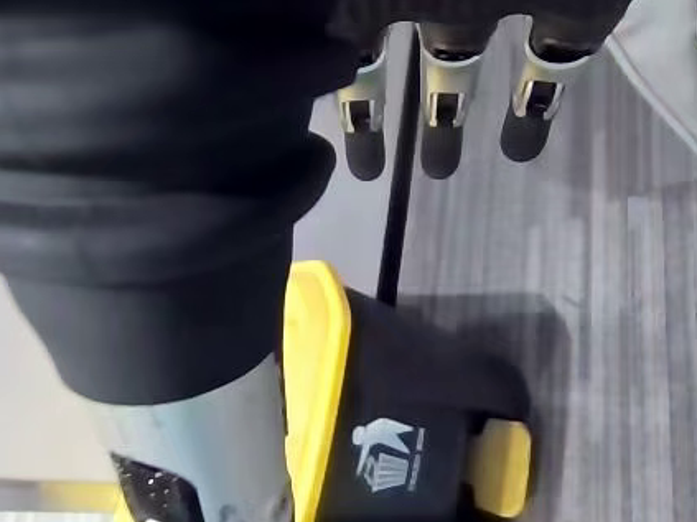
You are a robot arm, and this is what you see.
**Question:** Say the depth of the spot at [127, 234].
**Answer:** 4.6 centimetres

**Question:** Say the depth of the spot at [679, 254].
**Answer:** 63.4 centimetres

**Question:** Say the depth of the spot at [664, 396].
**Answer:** 59.1 centimetres

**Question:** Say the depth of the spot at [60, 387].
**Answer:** 61.4 centimetres

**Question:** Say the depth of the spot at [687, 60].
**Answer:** 35.0 centimetres

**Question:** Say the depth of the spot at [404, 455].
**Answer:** 53.4 centimetres

